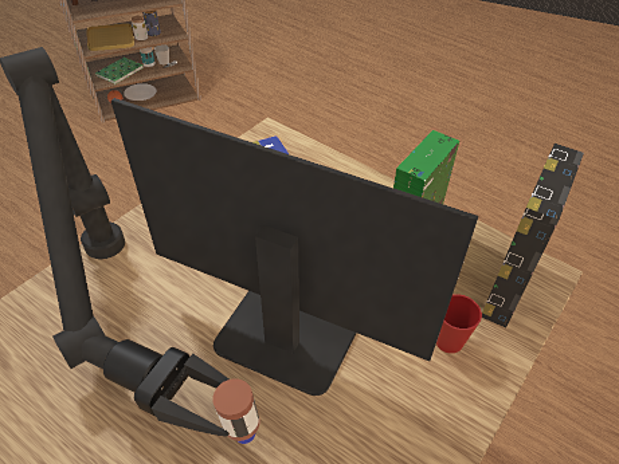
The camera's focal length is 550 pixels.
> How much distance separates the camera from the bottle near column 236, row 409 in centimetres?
From the viewpoint of this photo, the bottle near column 236, row 409 is 71.0 cm away.
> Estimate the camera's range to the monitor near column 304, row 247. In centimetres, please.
The photo places the monitor near column 304, row 247 at a depth of 78.1 cm.
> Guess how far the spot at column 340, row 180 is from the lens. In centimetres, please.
Looking through the camera, the spot at column 340, row 180 is about 66.3 cm away.
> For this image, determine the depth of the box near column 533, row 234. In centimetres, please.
The camera's distance to the box near column 533, row 234 comes out to 83.0 cm.
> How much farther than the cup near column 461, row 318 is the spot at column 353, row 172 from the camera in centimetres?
From the viewpoint, the spot at column 353, row 172 is farther than the cup near column 461, row 318 by approximately 33.6 cm.
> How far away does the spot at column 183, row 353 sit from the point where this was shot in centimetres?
Relative to the camera, the spot at column 183, row 353 sits at a depth of 81.5 cm.
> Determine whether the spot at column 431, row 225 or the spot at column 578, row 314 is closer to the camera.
Of the spot at column 431, row 225 and the spot at column 578, row 314, the camera is closer to the spot at column 431, row 225.
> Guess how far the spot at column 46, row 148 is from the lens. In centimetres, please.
The camera is separated from the spot at column 46, row 148 by 87.6 cm.
